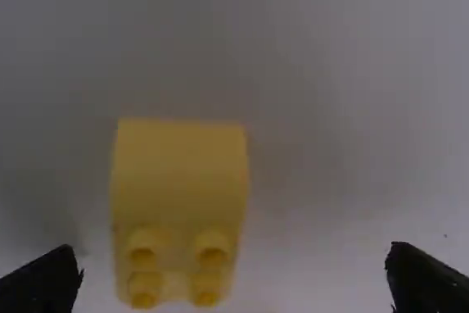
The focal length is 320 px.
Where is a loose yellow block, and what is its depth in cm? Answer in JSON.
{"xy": [178, 192], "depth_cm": 7.0}
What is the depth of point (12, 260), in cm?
10.3
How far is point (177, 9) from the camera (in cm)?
6.9
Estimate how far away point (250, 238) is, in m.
0.111
